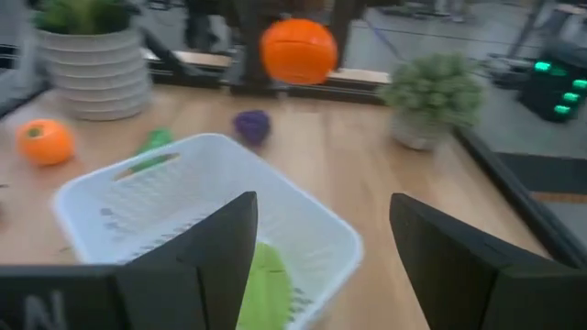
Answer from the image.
(1) If the ratio of the length of the pumpkin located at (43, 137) to the length of the green leafy toy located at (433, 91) were reported as less than 1, would that be an error?
Solution: no
(2) Suppose the green leafy toy stays put and the pumpkin is blown away from it. Would the pumpkin drift to the right in the photo?
Solution: no
(3) After mirroring the image left-to-right, would the green leafy toy sit to the left or right of the pumpkin?
Solution: left
(4) Suppose the green leafy toy gets the label 'larger item' and the pumpkin gets 'smaller item'. Is that labeling mistaken?
Solution: no
